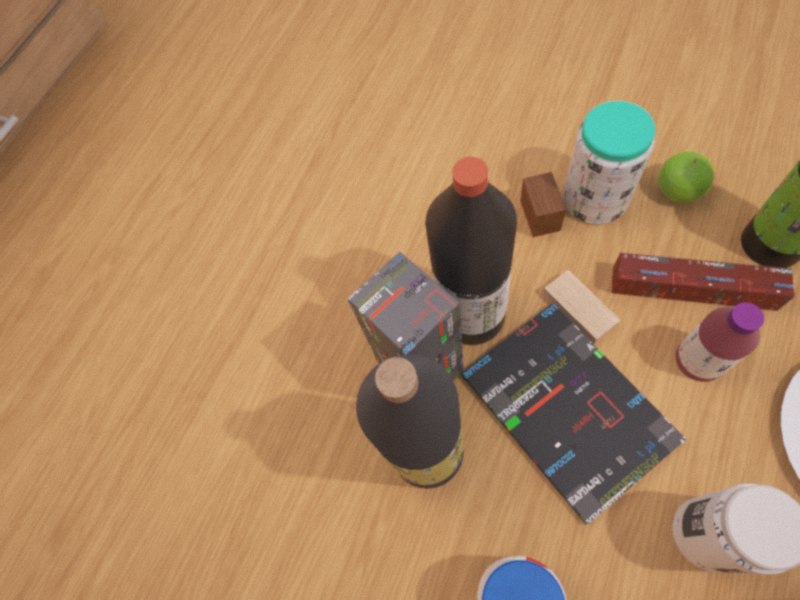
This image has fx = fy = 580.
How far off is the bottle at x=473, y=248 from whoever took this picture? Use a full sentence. Seen from the camera, the bottle at x=473, y=248 lies at a depth of 0.532 m.
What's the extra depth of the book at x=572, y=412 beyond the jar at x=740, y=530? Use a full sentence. Measured from the camera, the book at x=572, y=412 sits behind the jar at x=740, y=530 by 0.187 m.
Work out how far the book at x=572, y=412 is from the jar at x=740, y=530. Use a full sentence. distance from the book at x=572, y=412 to the jar at x=740, y=530 is roughly 0.218 m
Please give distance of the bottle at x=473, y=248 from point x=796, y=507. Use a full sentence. A straight line from the bottle at x=473, y=248 to point x=796, y=507 would be 0.358 m long.
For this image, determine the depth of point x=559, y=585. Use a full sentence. The z-distance from the camera to point x=559, y=585 is 0.531 m.
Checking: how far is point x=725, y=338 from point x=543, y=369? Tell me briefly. Straight-line distance, point x=725, y=338 to point x=543, y=369: 0.201 m.
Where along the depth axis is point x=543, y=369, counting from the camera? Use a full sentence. Measured from the camera, point x=543, y=369 is 0.714 m away.
